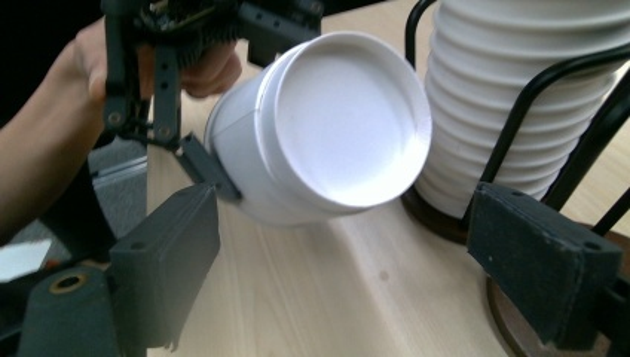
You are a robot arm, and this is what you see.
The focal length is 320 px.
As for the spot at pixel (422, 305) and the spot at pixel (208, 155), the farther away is the spot at pixel (422, 305).
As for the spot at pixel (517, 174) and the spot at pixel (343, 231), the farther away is the spot at pixel (343, 231).
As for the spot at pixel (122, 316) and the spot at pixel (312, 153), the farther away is the spot at pixel (312, 153).
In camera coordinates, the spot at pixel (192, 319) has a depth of twenty centimetres.
